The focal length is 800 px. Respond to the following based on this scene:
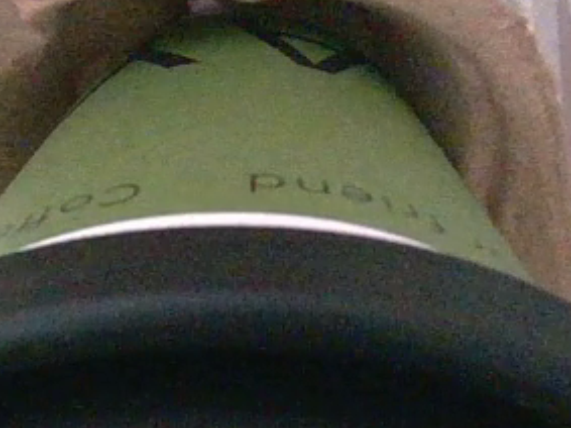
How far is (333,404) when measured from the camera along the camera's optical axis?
0.06 metres

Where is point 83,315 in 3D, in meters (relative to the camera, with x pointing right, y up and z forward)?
(-0.014, -0.007, 0.053)

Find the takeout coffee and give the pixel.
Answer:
(247,170)

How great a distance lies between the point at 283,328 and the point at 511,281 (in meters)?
0.02

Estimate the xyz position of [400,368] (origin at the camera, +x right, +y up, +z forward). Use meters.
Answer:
(0.008, -0.011, 0.058)

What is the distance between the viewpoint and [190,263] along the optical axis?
56 mm

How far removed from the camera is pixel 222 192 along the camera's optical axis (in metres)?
0.07

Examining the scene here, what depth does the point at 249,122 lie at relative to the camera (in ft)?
0.27

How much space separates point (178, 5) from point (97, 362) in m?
0.08

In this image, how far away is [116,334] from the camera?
0.05m

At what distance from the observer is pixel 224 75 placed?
9.8cm

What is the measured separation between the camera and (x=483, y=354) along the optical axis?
0.183ft

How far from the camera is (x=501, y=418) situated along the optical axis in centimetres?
6.1
